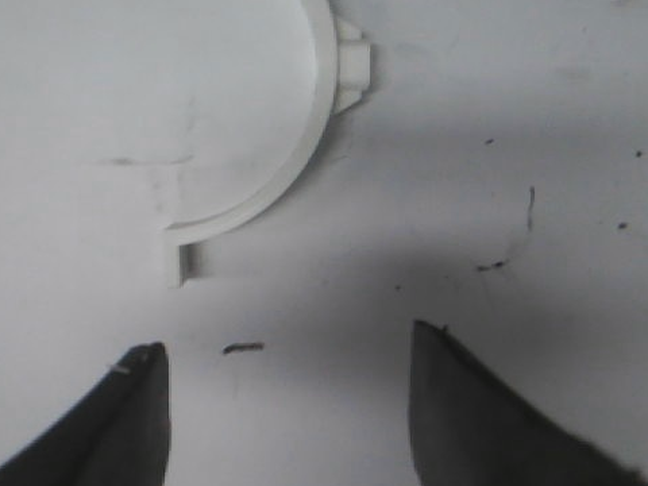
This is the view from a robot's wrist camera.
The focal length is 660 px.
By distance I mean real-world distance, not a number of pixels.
How long would a straight line from pixel (382, 378) to pixel (20, 42) be? A rough figure will do.
Approx. 0.19 metres.

Estimate the distance from the camera to pixel (382, 378). A rough figure will do.
Approx. 0.26 metres.

Which of the two, pixel (389, 193) or pixel (467, 374), is further from the camera?
Pixel (389, 193).

Tell me the distance from the viewpoint to pixel (451, 14). A rough figure will do.
Approx. 0.25 metres.

What's the camera's distance to pixel (273, 328)? A rough figure will do.
Approx. 0.26 metres.

Please tell me the depth of pixel (20, 42) as seen from the camera. A rough figure will do.
Approx. 0.24 metres.

